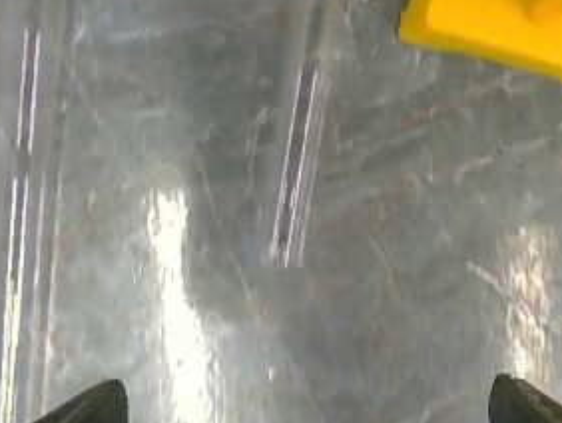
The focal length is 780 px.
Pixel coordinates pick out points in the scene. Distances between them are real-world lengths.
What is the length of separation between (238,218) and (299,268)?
0.027 meters

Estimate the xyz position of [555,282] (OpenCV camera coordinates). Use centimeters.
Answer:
(9.5, 2.4, 26.6)

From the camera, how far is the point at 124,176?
0.861 ft

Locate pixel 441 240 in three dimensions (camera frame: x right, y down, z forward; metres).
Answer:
(0.055, 0.010, 0.264)

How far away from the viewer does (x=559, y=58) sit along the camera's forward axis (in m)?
0.243

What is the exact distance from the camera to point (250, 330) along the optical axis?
0.268 metres

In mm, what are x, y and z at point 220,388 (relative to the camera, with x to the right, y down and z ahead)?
(-21, 62, 270)

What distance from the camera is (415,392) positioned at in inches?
10.63

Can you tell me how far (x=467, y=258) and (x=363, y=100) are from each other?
6.4 cm

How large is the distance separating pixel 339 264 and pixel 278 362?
4.0 cm

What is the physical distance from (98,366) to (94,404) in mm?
145

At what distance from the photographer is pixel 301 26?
25.7 centimetres

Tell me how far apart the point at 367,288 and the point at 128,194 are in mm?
86

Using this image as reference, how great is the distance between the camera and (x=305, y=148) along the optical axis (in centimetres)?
26.1

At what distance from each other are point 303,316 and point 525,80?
10.7 centimetres

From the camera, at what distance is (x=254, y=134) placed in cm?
26.1

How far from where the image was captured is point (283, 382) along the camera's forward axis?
270 mm

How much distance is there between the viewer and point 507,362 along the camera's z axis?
269 mm
